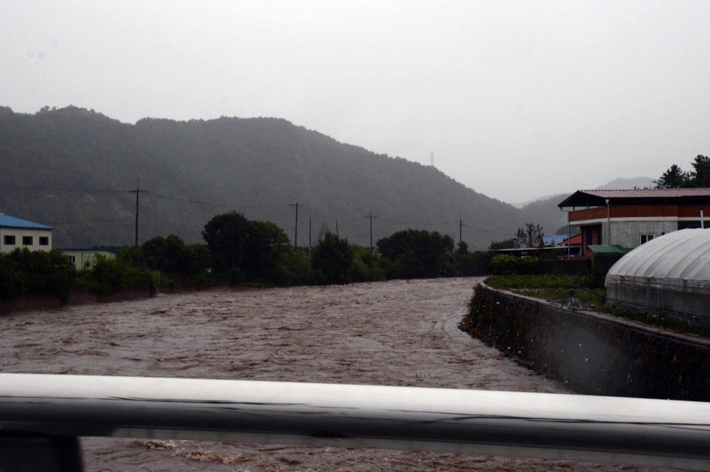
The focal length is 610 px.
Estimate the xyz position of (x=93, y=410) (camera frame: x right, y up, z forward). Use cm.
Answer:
(-53, -36, 125)

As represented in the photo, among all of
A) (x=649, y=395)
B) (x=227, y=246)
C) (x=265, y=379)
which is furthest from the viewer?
(x=227, y=246)

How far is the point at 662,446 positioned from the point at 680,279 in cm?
1067

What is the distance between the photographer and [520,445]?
1181 millimetres

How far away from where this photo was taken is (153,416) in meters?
1.25

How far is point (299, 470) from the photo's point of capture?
20.3ft

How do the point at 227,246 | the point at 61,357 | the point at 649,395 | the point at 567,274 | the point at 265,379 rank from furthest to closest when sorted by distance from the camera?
the point at 227,246 > the point at 567,274 > the point at 61,357 > the point at 265,379 > the point at 649,395

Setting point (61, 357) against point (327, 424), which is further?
point (61, 357)

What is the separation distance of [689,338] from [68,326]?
25.3 metres

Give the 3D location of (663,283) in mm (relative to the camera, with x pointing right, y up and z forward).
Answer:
(5730, -885, 11294)

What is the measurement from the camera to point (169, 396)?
49.2 inches

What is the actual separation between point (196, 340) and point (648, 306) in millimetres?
15053

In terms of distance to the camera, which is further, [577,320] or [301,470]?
[577,320]

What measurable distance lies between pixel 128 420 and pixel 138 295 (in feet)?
152

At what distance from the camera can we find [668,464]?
1.14 m

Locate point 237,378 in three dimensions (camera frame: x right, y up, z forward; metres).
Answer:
(-2.74, -3.32, 14.24)

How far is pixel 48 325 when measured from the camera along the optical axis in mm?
26767

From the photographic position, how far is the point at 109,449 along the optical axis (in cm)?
189

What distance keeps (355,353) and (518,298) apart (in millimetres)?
4866

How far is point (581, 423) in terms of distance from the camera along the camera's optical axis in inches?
45.3

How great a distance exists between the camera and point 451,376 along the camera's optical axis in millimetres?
13750

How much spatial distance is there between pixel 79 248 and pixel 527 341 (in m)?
60.7

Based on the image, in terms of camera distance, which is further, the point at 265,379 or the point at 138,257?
the point at 138,257
